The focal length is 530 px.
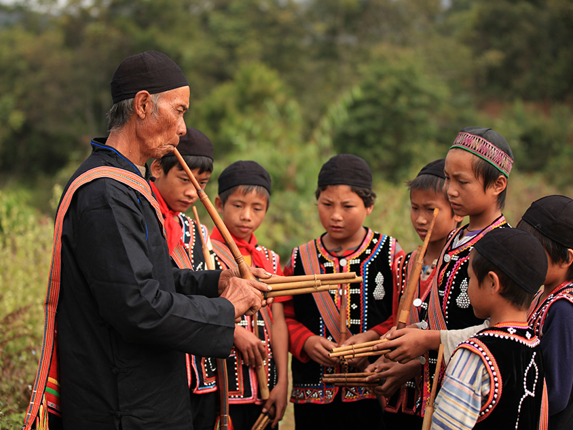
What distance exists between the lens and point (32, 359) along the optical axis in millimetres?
3873

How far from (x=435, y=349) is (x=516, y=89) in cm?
2760

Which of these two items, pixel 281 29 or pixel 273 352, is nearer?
pixel 273 352

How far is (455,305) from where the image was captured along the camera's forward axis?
96.9 inches

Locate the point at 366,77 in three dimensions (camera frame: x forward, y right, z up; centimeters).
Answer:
(1732, 260, 448)

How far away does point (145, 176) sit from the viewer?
2.29 m

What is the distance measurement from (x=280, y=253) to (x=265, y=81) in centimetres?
1141

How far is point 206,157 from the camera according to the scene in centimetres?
304

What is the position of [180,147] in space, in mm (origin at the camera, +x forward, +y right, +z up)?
(2990, -603, 385)

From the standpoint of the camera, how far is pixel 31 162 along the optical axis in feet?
95.2

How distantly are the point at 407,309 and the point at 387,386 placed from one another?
1.48 feet

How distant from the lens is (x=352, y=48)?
30.3 m

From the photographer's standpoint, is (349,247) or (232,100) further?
(232,100)

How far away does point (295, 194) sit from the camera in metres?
10.3

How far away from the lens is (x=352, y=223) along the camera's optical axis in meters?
3.05

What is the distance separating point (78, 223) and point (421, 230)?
73.3 inches

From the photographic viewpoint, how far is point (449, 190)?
2.52m

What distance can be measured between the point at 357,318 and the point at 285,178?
25.8 ft

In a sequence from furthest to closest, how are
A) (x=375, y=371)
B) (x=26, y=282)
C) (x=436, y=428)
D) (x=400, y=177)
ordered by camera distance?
(x=400, y=177), (x=26, y=282), (x=375, y=371), (x=436, y=428)

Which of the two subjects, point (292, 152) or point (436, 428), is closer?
point (436, 428)

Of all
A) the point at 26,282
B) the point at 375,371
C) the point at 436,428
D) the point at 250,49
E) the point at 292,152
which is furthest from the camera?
the point at 250,49

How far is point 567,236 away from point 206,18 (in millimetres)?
35068

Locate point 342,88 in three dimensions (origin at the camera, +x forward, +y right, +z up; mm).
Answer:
(27714, 2928, 6608)
